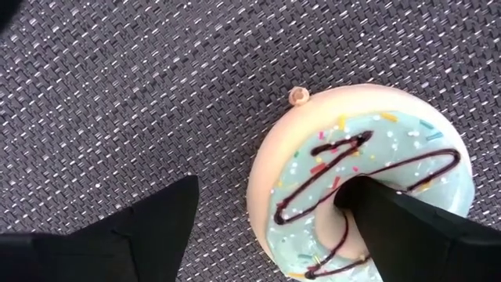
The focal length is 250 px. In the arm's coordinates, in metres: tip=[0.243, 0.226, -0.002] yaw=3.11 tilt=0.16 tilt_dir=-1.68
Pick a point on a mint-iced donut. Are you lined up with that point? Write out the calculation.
Mint-iced donut: at (392, 145)
Where the gripper would land: (275, 187)
Gap right in the picture: about 0.035 m
Gap up in the picture: about 0.023 m
Picture right, in the arm's axes = (cos(yaw), sin(yaw)) = (cos(3.11), sin(3.11)) = (-1.000, 0.032)
Picture up, in the arm's axes = (-sin(yaw), cos(yaw)) = (-0.032, -1.000)
Move = gap right * picture right + gap up * picture up = 0.035 * (-1.000, 0.032) + 0.023 * (-0.032, -1.000) = (-0.036, -0.022) m
Target = tip + move = (0.243, 0.226) + (-0.036, -0.022) = (0.207, 0.204) m
Distance to move = sqrt((-0.036)^2 + (-0.022)^2) = 0.042 m
Lined up (within 0.02 m)? 0.042 >= 0.02, so no
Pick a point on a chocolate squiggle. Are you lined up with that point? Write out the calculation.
Chocolate squiggle: at (357, 140)
Where the gripper would land: (275, 187)
Gap right in the picture: about 0.023 m
Gap up in the picture: about 0.025 m
Picture right, in the arm's axes = (cos(yaw), sin(yaw)) = (cos(3.11), sin(3.11)) = (-1.000, 0.032)
Picture up, in the arm's axes = (-sin(yaw), cos(yaw)) = (-0.032, -1.000)
Move = gap right * picture right + gap up * picture up = 0.023 * (-1.000, 0.032) + 0.025 * (-0.032, -1.000) = (-0.024, -0.024) m
Target = tip + move = (0.243, 0.226) + (-0.024, -0.024) = (0.219, 0.202) m
Distance to move = sqrt((-0.024)^2 + (-0.024)^2) = 0.034 m
Lined up (within 0.02 m)? 0.034 >= 0.02, so no
